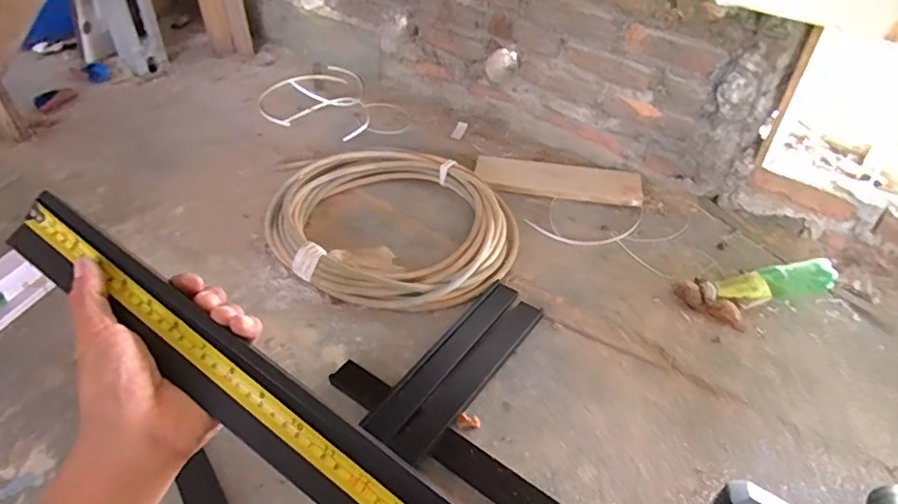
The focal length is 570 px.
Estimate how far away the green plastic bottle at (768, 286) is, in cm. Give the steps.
Endpoints: (715, 296), (837, 271)
Real span ≈ 22.0 cm
Span in the image = √((837 − 715)² + (296 − 271)²) = 125 px
Depth = focal length × real span ÷ span in the image = 570 × 22.0 ÷ 125 = 100.3 cm
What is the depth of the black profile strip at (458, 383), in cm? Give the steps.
Endpoints: (530, 305), (401, 457)
Real span ≈ 30.7 cm
Span in the image = √((530 − 401)² + (457 − 305)²) = 199 px
Depth = focal length × real span ÷ span in the image = 570 × 30.7 ÷ 199 = 87.9 cm
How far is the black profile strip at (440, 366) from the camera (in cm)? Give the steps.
Endpoints: (506, 286), (373, 435)
Real span ≈ 31.6 cm
Span in the image = √((506 − 373)² + (435 − 286)²) = 200 px
Depth = focal length × real span ÷ span in the image = 570 × 31.6 ÷ 200 = 90.1 cm
